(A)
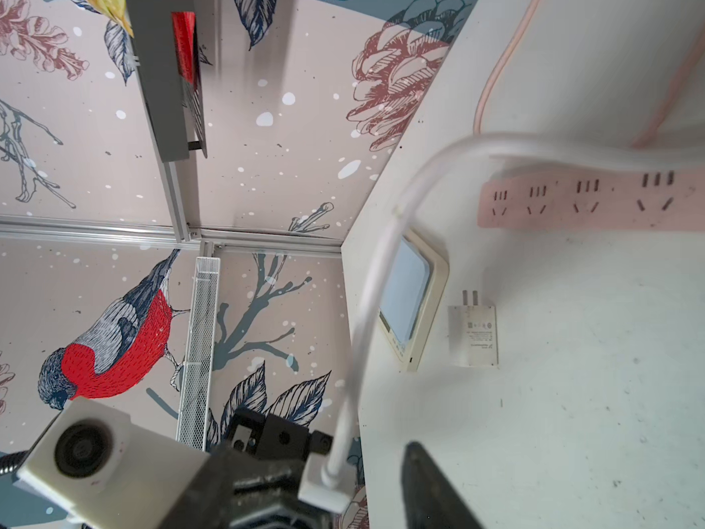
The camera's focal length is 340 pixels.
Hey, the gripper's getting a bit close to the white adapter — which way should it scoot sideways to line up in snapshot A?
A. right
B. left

A

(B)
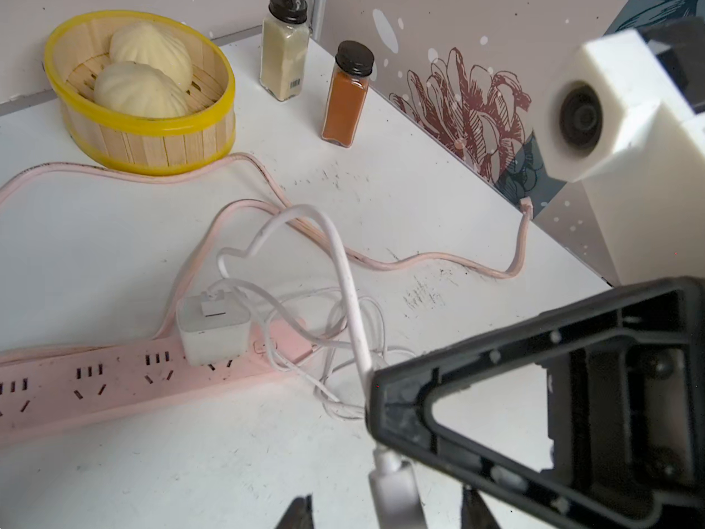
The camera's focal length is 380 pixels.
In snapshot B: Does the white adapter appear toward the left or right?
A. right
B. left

B

